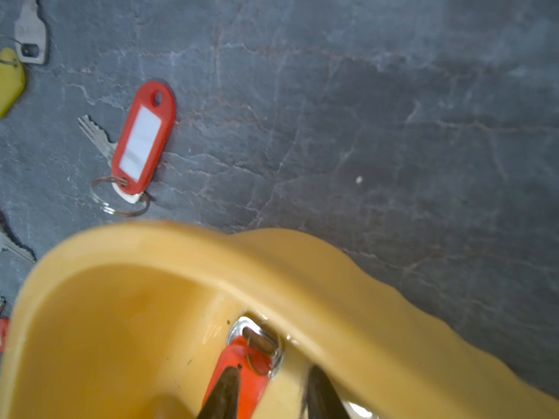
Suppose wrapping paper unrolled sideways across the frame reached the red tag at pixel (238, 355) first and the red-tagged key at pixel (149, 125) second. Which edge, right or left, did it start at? Right
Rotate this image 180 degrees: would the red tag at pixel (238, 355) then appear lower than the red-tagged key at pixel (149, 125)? No
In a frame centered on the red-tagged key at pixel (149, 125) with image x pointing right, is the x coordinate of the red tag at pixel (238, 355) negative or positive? Positive
